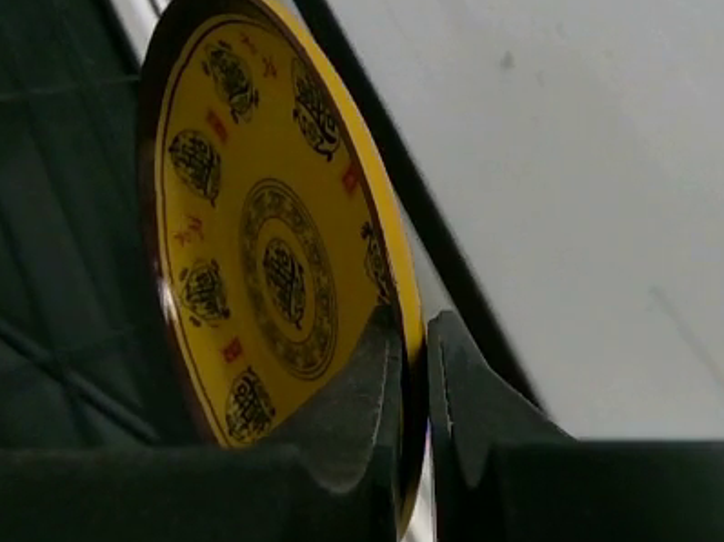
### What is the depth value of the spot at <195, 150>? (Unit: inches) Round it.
About 9 in

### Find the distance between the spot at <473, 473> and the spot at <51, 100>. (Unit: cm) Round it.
About 35 cm

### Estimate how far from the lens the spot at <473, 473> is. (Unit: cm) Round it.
About 7 cm

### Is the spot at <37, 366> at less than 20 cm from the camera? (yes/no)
No

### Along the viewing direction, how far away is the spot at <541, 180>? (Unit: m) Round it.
About 0.36 m

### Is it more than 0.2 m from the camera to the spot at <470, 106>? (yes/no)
Yes

